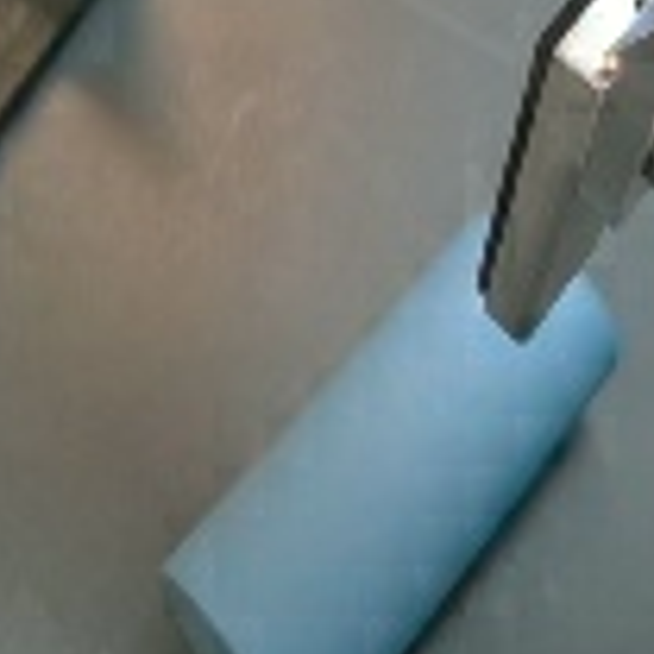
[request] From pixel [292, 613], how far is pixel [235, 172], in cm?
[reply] 10.3
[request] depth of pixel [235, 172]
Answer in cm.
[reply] 25.9
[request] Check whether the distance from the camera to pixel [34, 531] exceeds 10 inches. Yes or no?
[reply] no
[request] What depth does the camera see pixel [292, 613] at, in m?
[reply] 0.186
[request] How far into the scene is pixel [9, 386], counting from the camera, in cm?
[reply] 22.9
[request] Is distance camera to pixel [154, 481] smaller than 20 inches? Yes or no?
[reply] yes
